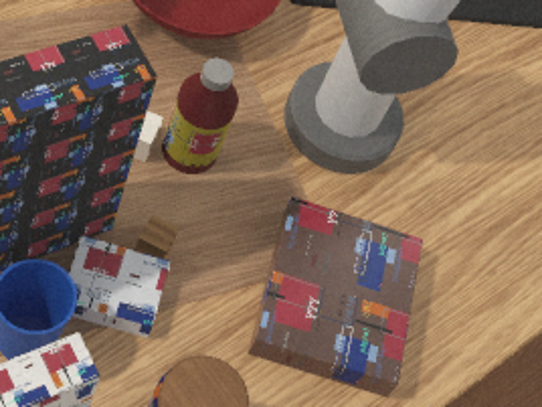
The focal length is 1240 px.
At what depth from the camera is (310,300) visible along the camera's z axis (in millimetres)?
1207

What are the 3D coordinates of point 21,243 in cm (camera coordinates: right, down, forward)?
(-23.0, 3.7, 115.2)

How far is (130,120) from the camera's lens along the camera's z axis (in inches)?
41.42

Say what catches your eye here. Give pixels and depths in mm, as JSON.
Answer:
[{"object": "cube", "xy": [156, 237], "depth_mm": 1206}]

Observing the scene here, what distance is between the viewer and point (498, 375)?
6.999 ft

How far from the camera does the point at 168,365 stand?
1.18 meters

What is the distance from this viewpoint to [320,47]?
141.4 cm

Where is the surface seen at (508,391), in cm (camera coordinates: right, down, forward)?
(40.6, 32.0, 212.3)

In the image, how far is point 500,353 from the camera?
4.176ft

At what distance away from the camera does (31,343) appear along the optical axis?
1082 mm

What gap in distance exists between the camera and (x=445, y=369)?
49.13 inches
